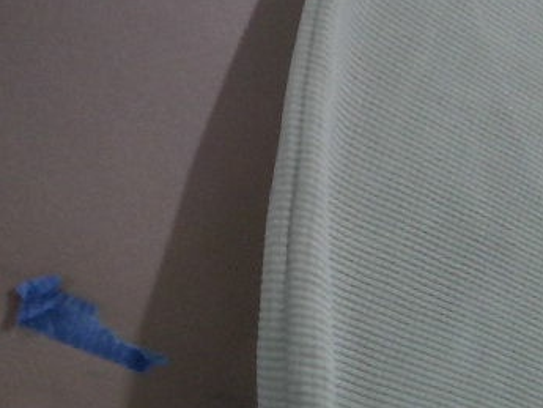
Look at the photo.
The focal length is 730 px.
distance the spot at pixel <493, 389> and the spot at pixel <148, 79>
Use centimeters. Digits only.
13.1
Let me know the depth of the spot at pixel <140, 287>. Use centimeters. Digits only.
17.2
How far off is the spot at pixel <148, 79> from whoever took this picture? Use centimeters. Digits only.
17.6
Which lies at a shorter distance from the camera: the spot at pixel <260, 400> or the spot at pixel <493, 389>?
spot at pixel <260, 400>
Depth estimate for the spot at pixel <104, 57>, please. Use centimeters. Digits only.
17.1
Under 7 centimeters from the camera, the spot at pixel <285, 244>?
No
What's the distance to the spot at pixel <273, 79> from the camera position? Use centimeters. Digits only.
19.0
